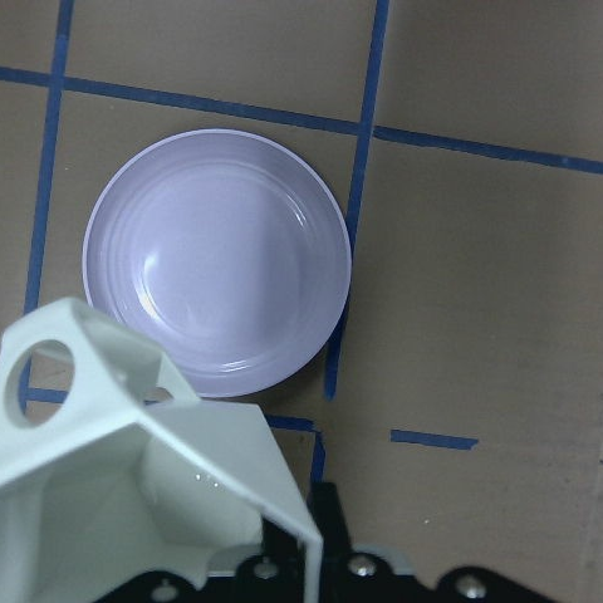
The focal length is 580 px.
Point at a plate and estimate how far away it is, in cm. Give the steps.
Position in the image: (219, 251)
Endpoints: (120, 168), (326, 339)
Apparent size = sqrt((326 - 120)^2 + (339 - 168)^2) = 268 px
Real size: about 20.0 cm
Distance = focal length * real size / apparent size = 580 * 20.0 / 268 = 43.3 cm
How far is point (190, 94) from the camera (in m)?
0.45
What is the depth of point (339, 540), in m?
0.13
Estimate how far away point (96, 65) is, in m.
0.44
